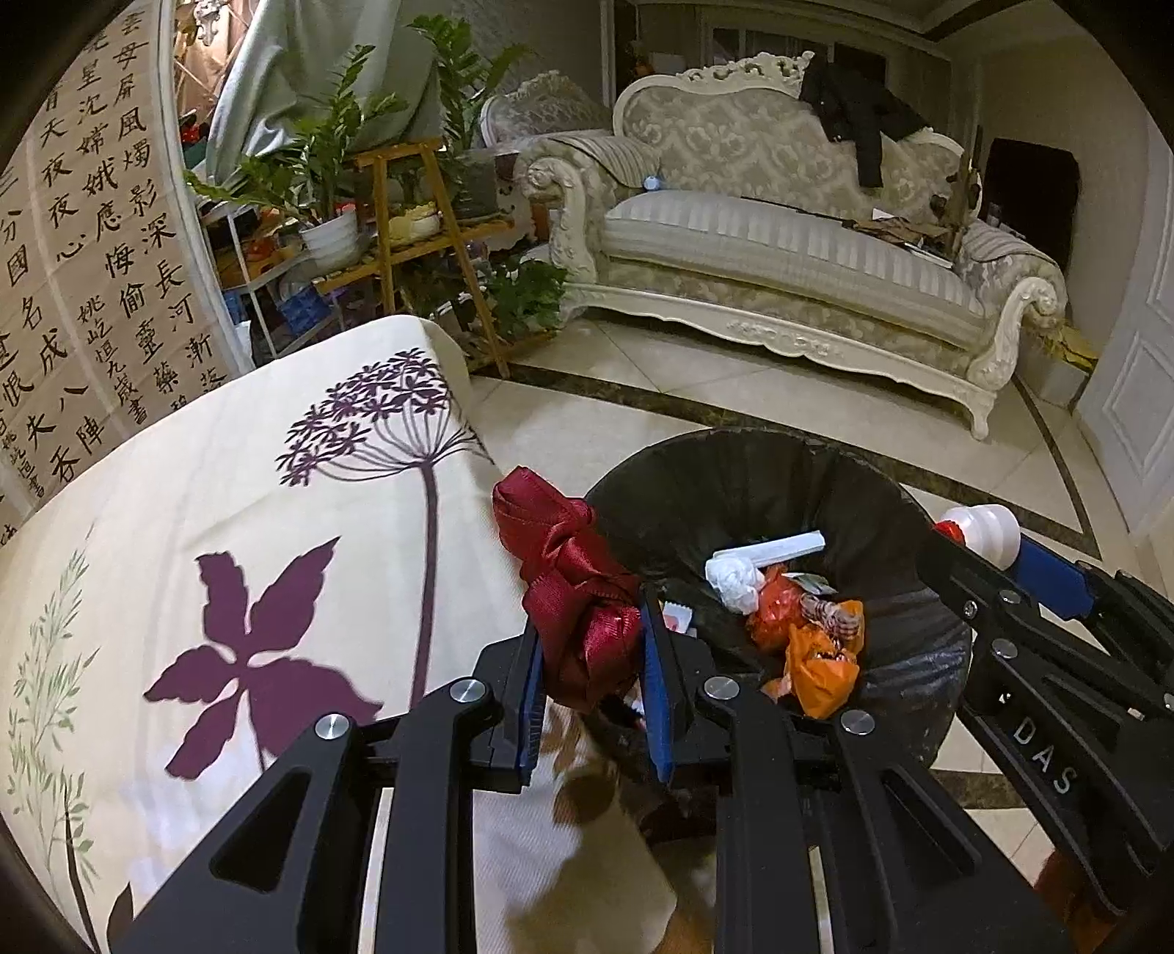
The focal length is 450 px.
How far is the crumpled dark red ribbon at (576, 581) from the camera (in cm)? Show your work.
True size ≈ 2.6 cm
Endpoints: (522, 599), (623, 567)
Size in pixels = √((623 − 522)² + (599 − 567)²) = 106 px
Distance = focal length × true size / size in pixels = 450 × 2.6 / 106 = 11.0 cm
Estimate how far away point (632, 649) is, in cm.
9.9
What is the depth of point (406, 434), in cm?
21.4
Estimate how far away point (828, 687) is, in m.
0.219
